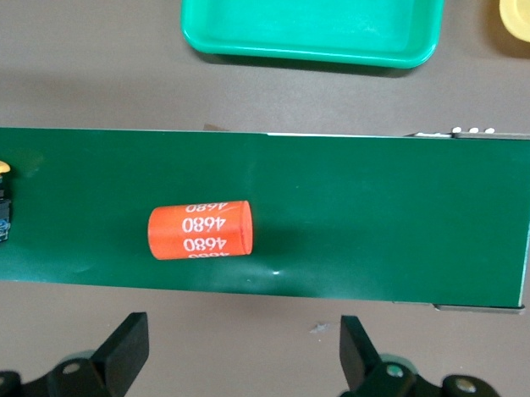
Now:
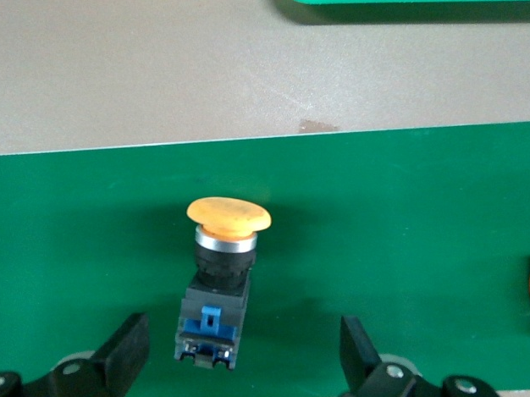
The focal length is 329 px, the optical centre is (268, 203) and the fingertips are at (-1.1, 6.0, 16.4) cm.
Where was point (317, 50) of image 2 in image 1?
[216, 80]
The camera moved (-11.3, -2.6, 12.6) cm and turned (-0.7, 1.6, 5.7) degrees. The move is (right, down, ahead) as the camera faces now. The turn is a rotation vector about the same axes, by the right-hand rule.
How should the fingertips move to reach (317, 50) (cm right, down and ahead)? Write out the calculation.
Same point in image 1: (216, 80)
Lens distortion: small
Corrected for the turn = (216, 80) rotated by (0.7, -1.6, -5.7) degrees = (194, 81)
Parallax in x = 194 - 317 = -123 px
Pixels from centre = 194 - 268 = -74 px
Depth = (focal length * move right - pixels from centre * move ahead) / parallax = (329 * (-11.3) - (-74) * 12.6) / (-123) = (-3717.7 - (-932.4)) / (-123) = -2785.3 / (-123) = 22.6 cm
Right of the camera: about 3.3 cm
Down from the camera: about -10.7 cm
Offset = (right, down, depth) - fingertips = (3.3, -10.7, 22.6) - (-1.1, 6.0, 16.4) = (4.4, -16.7, 6.2) cm
Between the fingers? no
